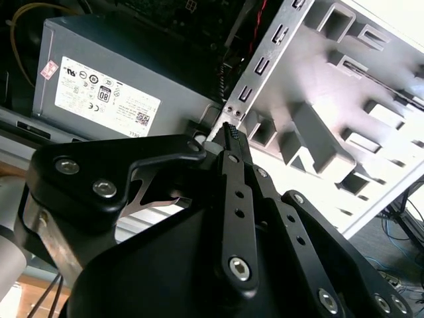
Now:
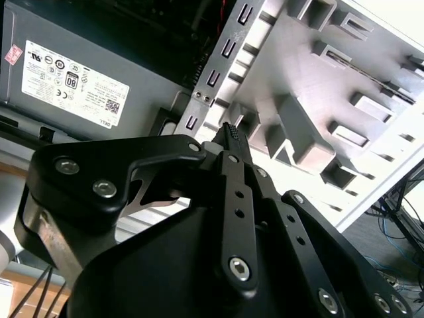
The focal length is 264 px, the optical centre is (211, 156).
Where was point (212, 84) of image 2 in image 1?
[243, 99]
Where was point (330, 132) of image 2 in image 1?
[344, 139]
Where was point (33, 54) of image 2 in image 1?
[68, 69]
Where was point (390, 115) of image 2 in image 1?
[403, 123]
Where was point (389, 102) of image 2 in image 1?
[402, 110]
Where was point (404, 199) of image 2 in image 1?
[408, 201]
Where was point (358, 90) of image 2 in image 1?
[372, 98]
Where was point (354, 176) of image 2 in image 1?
[367, 182]
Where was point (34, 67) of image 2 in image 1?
[69, 81]
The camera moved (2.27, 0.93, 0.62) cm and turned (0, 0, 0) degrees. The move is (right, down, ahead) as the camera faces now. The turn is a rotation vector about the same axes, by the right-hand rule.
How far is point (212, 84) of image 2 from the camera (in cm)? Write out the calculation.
Match in image 1: (243, 99)
Lens distortion: small
With the camera's turn undone = (243, 99) rotated by (0, 0, 0) degrees = (243, 99)
Shift in x = 243 - 212 = 31 px
Pixels from centre = 243 - 211 = 32 px
Depth = (focal length · move right - pixels from centre · move ahead) / shift = (264 · 2.27 - 32 · 0.62) / 31 = (599.28 - 19.84) / 31 = 579.44 / 31 = 18.7 cm
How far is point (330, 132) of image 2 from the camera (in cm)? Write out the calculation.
Match in image 1: (344, 139)
Lens distortion: small
With the camera's turn undone = (344, 139) rotated by (0, 0, 0) degrees = (344, 139)
Shift in x = 344 - 330 = 14 px
Pixels from centre = 344 - 211 = 133 px
Depth = (focal length · move right - pixels from centre · move ahead) / shift = (264 · 2.27 - 133 · 0.62) / 14 = (599.28 - 82.46) / 14 = 516.82 / 14 = 36.9 cm
